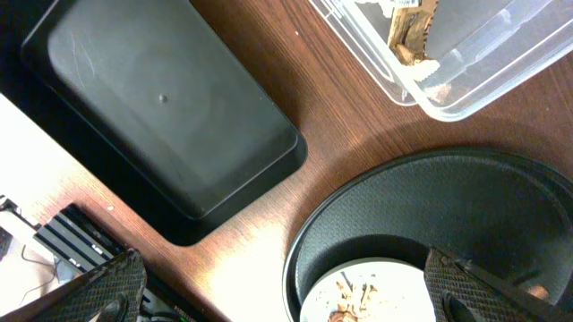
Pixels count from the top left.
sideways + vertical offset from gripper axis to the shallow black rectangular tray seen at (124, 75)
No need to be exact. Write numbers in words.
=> left by six inches, up by one inch
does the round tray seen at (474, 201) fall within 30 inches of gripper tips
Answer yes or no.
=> yes
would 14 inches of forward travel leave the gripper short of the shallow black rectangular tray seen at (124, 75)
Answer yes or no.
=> no
